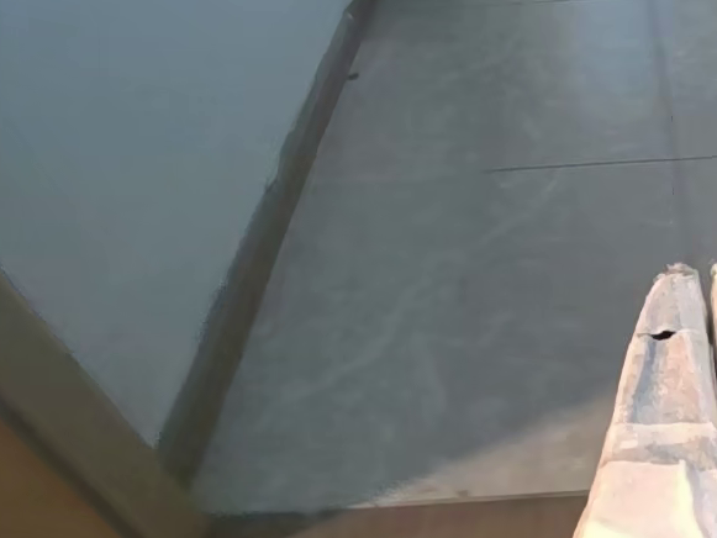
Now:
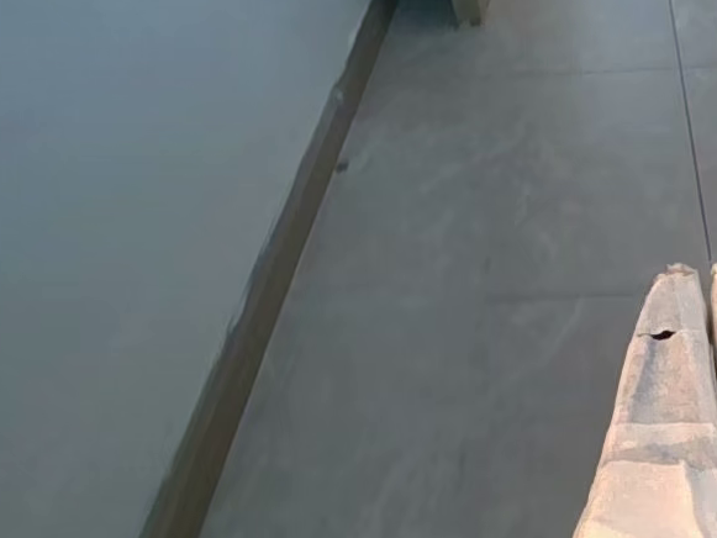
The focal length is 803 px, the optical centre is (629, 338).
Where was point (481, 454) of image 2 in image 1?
[479, 280]
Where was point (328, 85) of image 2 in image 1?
[340, 6]
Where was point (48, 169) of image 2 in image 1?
[138, 12]
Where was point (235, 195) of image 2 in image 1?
[268, 77]
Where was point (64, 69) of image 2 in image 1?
out of view
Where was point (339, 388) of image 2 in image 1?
[358, 237]
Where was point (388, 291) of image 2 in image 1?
[397, 168]
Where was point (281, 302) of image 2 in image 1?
[306, 177]
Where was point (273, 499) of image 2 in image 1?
[307, 314]
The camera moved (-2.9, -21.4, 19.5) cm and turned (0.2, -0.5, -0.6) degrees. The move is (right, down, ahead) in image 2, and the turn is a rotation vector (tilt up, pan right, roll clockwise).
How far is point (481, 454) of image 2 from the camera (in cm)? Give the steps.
In image 1: (479, 280)
Lens distortion: small
Without the rotation = (479, 280) rotated by (-0.2, 0.5, 0.6) degrees = (487, 281)
Shift in y = 281 − 454 = -173 px
Pixels from centre = 281 − 338 = -57 px
Depth = (focal length × move down − pixels from centre × move ahead) / shift = (803 × (-21.4) − (-57) × 19.5) / (-173) = (-17184.2 − (-1111.5)) / (-173) = -16072.7 / (-173) = 92.9 cm
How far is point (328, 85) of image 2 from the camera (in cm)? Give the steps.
In image 1: (340, 6)
Lens distortion: small
Without the rotation = (340, 6) rotated by (-0.2, 0.5, 0.6) degrees = (352, 7)
Shift in y = 7 − 85 = -78 px
Pixels from centre = 7 − 338 = -331 px
Depth = (focal length × move down − pixels from centre × move ahead) / shift = (803 × (-21.4) − (-331) × 19.5) / (-78) = (-17184.2 − (-6454.5)) / (-78) = -10729.7 / (-78) = 137.6 cm
